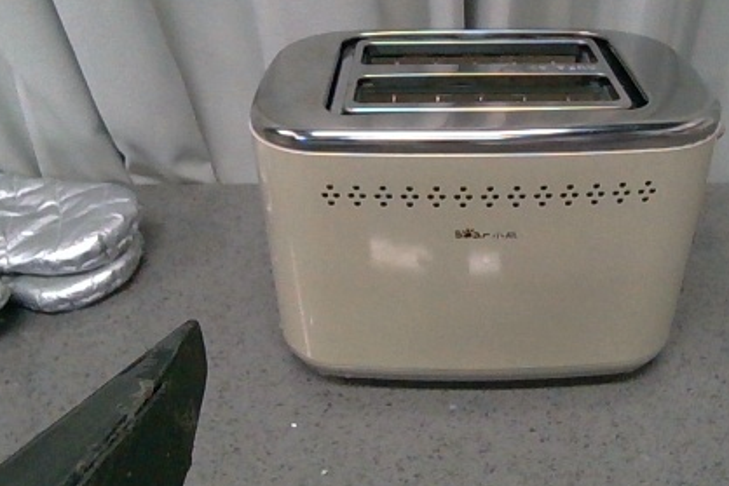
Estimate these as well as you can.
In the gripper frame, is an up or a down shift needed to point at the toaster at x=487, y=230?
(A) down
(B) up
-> A
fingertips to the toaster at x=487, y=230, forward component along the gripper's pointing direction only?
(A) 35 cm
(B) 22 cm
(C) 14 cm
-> B
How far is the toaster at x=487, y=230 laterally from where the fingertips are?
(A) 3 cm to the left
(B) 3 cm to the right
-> B
